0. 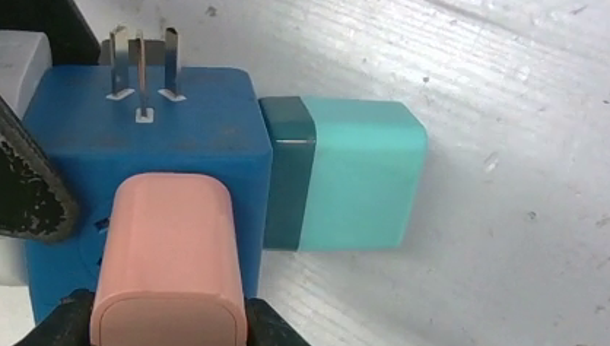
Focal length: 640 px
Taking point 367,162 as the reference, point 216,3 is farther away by 6.9 cm.
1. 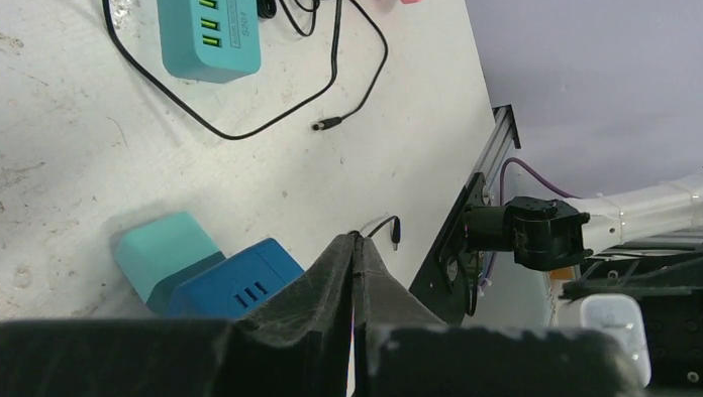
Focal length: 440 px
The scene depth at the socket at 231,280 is 10.4 cm.
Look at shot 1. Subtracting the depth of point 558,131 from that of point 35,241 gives -57.1 cm.
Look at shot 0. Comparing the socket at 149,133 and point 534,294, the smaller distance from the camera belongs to the socket at 149,133.
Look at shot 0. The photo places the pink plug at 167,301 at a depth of 10.3 cm.
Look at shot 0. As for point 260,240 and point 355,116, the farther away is point 355,116.
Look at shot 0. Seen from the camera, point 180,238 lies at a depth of 11.6 cm.
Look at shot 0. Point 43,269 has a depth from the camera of 14.5 cm.
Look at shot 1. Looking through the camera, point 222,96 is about 29.1 cm away.
